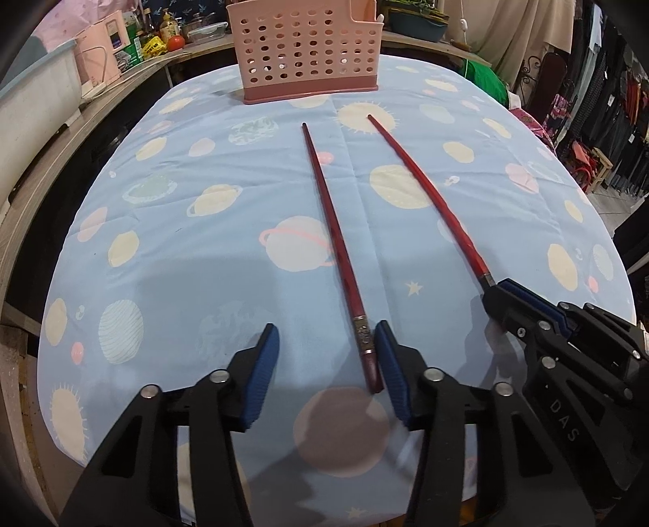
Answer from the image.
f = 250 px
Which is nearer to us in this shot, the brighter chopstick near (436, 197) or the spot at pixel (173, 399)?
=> the spot at pixel (173, 399)
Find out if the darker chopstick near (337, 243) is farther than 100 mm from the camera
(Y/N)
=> Y
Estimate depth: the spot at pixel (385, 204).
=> 17.0 cm
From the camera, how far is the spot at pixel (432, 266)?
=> 14.5 cm
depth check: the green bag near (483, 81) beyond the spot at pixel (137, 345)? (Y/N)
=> Y
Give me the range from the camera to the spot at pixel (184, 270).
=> 14.5 cm
